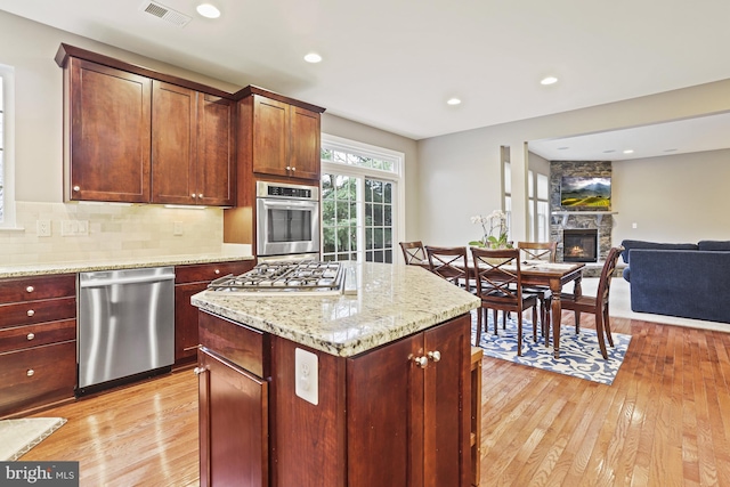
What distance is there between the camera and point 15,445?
1897 millimetres

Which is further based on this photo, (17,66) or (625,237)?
(625,237)

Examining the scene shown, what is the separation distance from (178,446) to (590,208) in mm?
9333

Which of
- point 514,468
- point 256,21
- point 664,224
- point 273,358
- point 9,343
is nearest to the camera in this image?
point 273,358

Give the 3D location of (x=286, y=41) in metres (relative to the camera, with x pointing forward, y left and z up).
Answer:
(2.86, 0.61, 1.59)

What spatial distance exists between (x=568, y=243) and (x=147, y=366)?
892 centimetres

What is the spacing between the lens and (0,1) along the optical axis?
2.33m

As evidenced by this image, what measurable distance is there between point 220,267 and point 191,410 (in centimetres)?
116

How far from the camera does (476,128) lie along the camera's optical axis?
536 centimetres

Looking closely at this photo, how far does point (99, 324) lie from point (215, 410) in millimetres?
1788

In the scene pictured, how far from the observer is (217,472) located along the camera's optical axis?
123cm

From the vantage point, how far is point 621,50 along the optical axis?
3.04m

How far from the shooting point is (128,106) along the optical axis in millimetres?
2758

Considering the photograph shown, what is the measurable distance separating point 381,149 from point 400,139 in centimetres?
58

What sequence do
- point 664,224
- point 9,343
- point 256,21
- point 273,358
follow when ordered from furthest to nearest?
point 664,224, point 256,21, point 9,343, point 273,358

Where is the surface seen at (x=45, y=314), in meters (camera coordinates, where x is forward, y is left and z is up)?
(2.28, 2.00, -0.44)

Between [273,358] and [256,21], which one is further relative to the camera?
[256,21]

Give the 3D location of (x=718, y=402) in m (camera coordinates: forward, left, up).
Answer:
(2.38, -2.31, -1.04)

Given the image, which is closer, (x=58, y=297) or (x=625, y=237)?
(x=58, y=297)

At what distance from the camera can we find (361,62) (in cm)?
323

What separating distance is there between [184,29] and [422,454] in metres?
3.07

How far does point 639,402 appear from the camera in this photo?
94.7 inches

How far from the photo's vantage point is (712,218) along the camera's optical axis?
7590 mm
